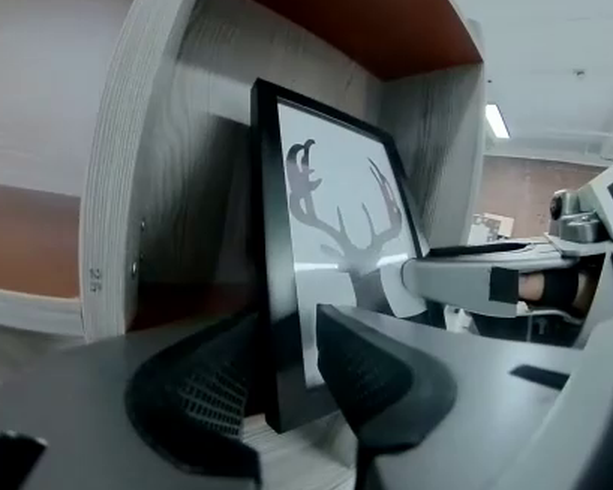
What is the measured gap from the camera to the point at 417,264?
152mm

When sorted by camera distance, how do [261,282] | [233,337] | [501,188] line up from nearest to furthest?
[233,337] < [261,282] < [501,188]

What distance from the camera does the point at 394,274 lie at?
14.8cm

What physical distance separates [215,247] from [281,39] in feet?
0.683

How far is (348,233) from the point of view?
0.135 meters

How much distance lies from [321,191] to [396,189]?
2.57 inches

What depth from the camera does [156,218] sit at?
156 millimetres

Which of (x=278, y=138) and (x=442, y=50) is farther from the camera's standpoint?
(x=442, y=50)

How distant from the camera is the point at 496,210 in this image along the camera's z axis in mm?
3873

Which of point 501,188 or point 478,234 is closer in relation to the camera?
point 478,234

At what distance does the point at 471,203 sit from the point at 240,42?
259 millimetres

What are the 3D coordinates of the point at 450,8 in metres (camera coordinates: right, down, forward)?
(0.120, -0.175, 0.099)

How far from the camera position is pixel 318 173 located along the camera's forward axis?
12.9 centimetres

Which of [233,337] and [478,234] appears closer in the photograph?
[233,337]

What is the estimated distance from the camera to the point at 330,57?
193mm

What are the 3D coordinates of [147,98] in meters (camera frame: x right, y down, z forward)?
(-0.036, -0.032, 0.037)

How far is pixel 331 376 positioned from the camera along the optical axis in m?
0.103

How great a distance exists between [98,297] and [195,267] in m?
0.150

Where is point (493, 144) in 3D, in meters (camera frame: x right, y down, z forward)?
(3.946, -1.849, 3.651)

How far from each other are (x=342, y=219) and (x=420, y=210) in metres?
0.143

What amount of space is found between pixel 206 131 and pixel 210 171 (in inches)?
1.33

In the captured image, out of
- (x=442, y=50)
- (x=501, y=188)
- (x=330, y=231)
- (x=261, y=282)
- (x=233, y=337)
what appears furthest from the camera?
(x=501, y=188)

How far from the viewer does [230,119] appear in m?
0.162
